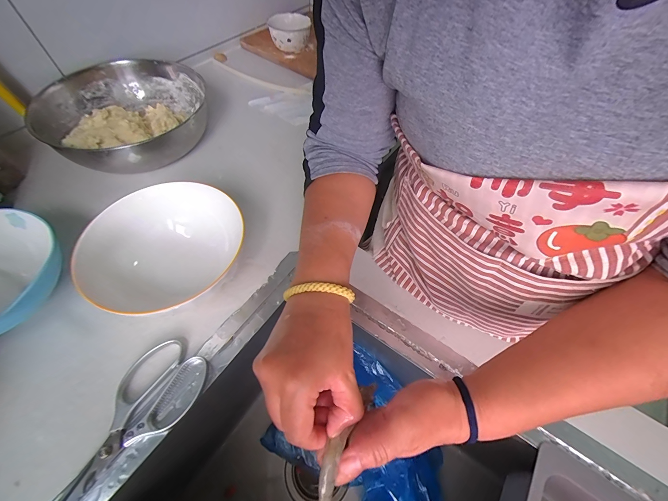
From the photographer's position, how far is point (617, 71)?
14.8 cm

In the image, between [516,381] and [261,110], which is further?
[261,110]

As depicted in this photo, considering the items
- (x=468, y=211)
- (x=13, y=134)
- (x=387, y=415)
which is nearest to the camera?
(x=387, y=415)

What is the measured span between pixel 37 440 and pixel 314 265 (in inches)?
14.95

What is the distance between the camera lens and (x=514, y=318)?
303mm

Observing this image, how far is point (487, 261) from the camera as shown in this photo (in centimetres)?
26.3

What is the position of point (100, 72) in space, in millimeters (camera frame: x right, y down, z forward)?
(-498, -381, 606)

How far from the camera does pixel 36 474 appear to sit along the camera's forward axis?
0.303 meters

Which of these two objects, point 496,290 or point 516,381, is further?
point 496,290

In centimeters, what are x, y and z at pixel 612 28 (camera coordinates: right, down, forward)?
(13.5, -10.8, 13.7)

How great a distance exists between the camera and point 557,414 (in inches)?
8.18

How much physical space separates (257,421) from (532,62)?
0.599m

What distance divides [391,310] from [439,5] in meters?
0.343

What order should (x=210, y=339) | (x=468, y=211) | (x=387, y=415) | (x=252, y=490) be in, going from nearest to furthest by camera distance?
(x=387, y=415), (x=468, y=211), (x=210, y=339), (x=252, y=490)

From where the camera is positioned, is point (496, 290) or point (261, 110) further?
point (261, 110)

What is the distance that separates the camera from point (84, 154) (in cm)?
46.1

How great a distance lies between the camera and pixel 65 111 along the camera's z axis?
59.1 cm

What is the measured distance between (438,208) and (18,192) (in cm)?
70.5

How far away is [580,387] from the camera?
0.668 feet

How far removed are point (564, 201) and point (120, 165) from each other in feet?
2.084

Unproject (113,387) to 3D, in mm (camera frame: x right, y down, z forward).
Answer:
(-271, 169, 349)

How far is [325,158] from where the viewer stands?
0.319 metres

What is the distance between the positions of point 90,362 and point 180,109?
557 mm
